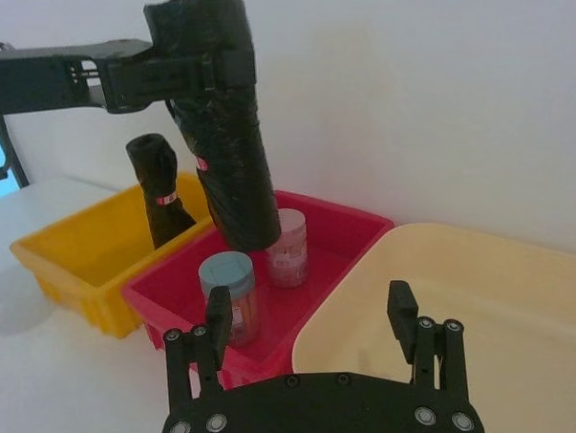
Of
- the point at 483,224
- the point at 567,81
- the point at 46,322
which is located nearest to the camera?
the point at 567,81

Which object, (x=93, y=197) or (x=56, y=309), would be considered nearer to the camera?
(x=56, y=309)

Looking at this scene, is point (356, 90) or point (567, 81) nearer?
point (567, 81)

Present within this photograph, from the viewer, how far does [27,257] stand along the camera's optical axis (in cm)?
40.9

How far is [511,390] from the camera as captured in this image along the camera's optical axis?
1.013ft

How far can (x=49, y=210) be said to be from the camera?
652mm

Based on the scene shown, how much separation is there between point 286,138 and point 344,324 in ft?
0.791

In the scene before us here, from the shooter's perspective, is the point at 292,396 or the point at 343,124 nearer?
the point at 292,396

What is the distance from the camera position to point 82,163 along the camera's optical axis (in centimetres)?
74.1

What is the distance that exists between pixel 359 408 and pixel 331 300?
0.700 ft

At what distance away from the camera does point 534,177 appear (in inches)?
13.54

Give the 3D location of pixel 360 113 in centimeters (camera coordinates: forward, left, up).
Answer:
(40.5, -7.9, 11.2)

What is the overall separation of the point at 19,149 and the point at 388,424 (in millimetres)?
1010

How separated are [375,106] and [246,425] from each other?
35.5cm

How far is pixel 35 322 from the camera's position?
417 mm

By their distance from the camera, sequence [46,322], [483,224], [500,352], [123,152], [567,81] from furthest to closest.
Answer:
[123,152], [46,322], [483,224], [500,352], [567,81]

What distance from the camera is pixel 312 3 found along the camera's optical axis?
0.379m

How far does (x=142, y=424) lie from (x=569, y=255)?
400mm

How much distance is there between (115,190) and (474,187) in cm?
61.0

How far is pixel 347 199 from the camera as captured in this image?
462 millimetres

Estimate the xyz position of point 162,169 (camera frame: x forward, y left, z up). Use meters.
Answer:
(0.436, 0.144, 0.054)

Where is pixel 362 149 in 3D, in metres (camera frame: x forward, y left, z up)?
(0.422, -0.084, 0.075)

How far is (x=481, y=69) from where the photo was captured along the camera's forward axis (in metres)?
0.328
